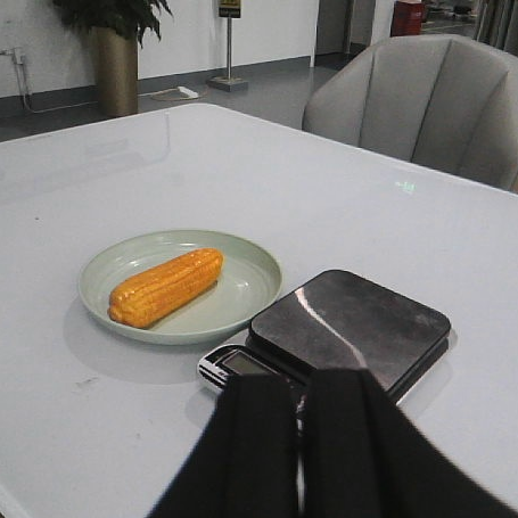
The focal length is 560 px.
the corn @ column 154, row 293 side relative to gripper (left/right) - left
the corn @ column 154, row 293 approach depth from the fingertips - 14.2 in
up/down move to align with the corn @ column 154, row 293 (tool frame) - 5.2 in down
